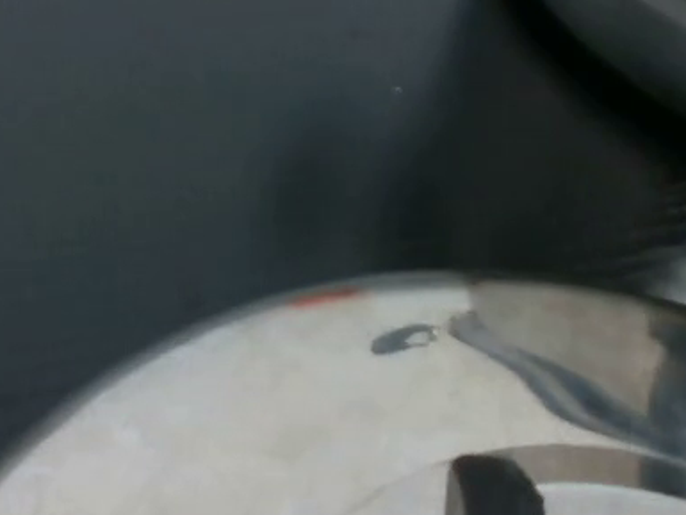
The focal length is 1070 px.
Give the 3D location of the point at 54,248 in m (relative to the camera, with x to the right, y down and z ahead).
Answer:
(-0.065, -0.002, 0.239)

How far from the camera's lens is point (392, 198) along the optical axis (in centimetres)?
26.8

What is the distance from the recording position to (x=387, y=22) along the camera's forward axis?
32.4 centimetres

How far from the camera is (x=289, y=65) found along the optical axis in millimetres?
302

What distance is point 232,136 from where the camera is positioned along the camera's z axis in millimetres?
276

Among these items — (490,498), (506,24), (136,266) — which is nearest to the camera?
(490,498)

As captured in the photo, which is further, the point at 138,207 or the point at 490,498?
the point at 138,207

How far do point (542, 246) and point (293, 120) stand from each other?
0.073 meters

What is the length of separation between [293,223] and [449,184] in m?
0.044

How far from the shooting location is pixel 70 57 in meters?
0.289

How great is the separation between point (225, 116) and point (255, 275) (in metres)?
0.057

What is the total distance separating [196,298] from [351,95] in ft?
0.290

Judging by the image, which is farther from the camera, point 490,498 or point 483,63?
point 483,63

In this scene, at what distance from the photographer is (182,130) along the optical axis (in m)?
0.274

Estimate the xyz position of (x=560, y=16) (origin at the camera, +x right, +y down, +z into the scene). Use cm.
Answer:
(6.5, -7.2, 33.3)

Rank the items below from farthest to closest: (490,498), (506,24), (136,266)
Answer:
(506,24) → (136,266) → (490,498)

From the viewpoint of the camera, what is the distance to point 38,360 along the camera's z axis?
21.6cm

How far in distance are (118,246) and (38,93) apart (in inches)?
2.37

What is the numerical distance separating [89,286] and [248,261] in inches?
1.44

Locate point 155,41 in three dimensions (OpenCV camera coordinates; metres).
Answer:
(-0.052, -0.061, 0.300)

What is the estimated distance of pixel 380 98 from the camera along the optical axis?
0.297 meters

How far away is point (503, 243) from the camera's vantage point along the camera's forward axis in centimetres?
26.2
